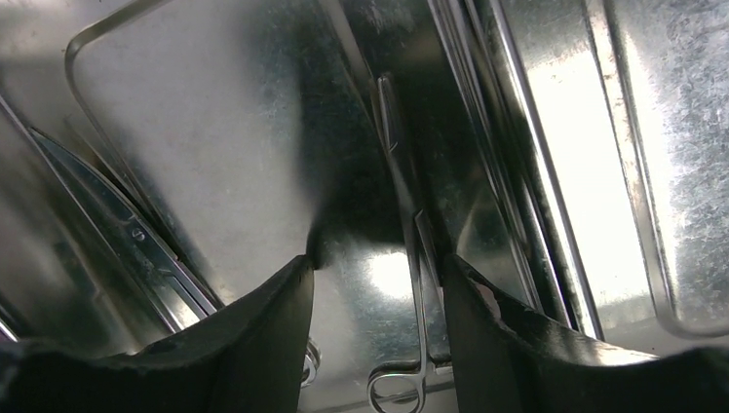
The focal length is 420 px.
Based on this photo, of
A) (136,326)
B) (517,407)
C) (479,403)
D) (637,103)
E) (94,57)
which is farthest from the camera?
(136,326)

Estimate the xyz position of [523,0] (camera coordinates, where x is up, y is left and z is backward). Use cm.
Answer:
(5.5, -4.2, -11.0)

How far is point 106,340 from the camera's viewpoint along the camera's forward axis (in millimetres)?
164

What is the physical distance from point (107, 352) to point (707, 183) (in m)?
0.217

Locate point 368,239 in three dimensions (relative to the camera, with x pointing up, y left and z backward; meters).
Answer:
(-0.012, -0.002, -0.151)

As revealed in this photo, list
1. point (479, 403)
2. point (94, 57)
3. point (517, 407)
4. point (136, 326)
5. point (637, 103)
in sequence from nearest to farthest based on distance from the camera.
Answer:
point (517, 407), point (479, 403), point (637, 103), point (94, 57), point (136, 326)

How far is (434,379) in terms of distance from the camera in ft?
0.568

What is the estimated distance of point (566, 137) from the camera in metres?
0.123

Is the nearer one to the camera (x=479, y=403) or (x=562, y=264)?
(x=479, y=403)

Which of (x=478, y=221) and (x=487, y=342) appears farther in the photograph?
(x=478, y=221)

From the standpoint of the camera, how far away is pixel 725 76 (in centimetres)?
11.0

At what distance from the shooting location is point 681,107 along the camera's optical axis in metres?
0.115

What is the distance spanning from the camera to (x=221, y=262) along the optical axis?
0.541 feet

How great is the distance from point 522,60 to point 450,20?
0.91 inches

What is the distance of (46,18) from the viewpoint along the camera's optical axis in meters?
0.135

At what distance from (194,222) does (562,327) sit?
13.0 centimetres

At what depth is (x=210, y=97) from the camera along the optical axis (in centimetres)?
13.8

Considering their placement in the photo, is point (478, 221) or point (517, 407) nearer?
point (517, 407)

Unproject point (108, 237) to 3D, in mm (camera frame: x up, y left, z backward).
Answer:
(-12, 100, -168)

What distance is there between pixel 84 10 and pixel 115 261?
3.63 inches

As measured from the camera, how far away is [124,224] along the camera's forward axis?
16.5cm

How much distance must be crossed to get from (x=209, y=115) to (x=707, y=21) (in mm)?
146
